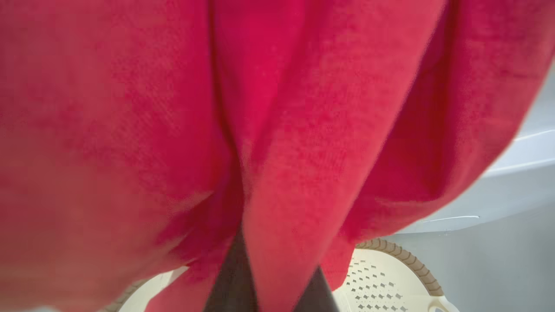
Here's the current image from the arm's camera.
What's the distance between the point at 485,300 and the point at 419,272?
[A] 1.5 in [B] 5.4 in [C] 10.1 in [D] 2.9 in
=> [C]
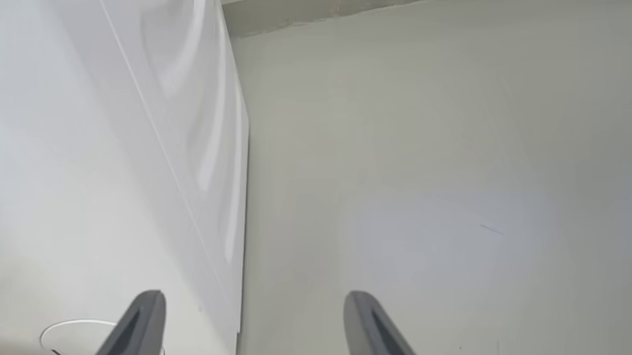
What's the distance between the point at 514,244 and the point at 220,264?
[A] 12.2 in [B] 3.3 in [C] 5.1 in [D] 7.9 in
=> [A]
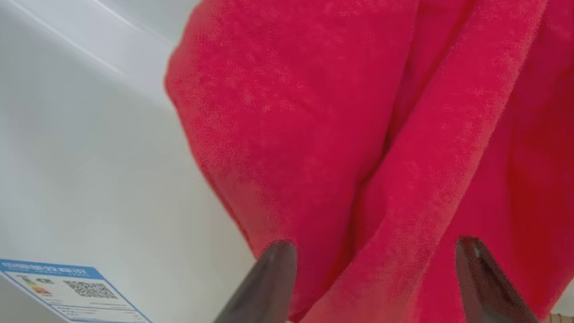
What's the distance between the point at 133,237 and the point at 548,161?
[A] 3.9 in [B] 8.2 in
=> [B]
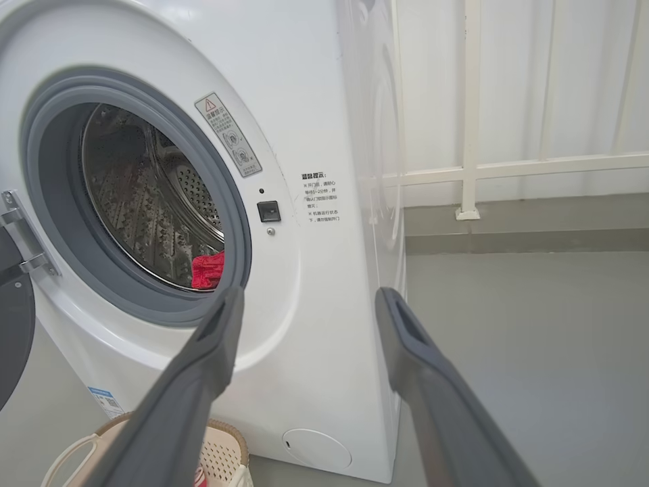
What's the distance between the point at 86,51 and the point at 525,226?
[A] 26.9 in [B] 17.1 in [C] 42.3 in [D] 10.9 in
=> [C]
